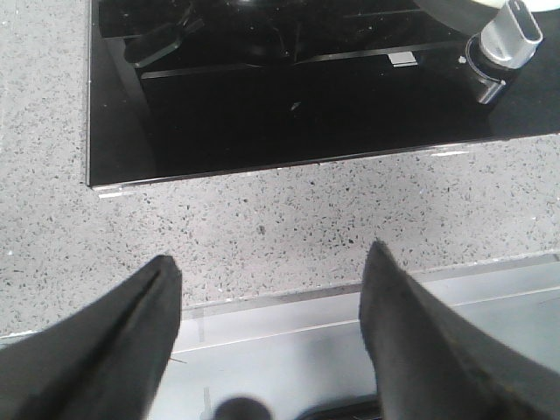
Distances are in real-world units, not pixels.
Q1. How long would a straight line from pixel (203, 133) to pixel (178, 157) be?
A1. 2.5cm

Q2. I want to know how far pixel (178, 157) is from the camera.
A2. 29.7cm

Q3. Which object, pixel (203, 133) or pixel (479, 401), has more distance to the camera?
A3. pixel (203, 133)

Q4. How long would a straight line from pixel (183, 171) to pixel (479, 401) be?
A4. 25.1cm

